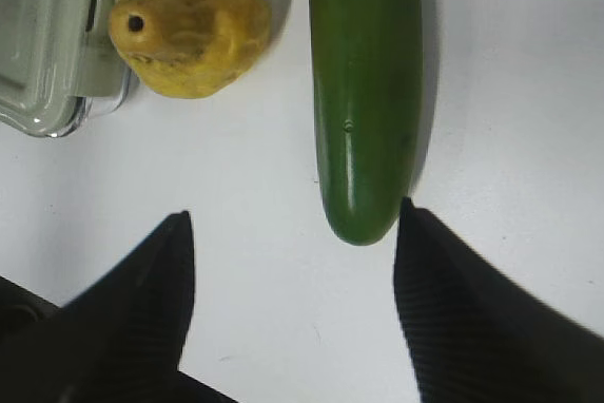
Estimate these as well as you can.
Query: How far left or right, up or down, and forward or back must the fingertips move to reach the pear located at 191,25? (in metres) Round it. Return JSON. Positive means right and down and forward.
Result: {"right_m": -0.04, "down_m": -0.03, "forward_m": 0.11}
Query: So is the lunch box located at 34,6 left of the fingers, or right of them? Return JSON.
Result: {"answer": "left"}
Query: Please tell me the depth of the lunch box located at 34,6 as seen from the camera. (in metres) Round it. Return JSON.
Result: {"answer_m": 0.26}
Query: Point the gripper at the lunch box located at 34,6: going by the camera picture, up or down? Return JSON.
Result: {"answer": "up"}
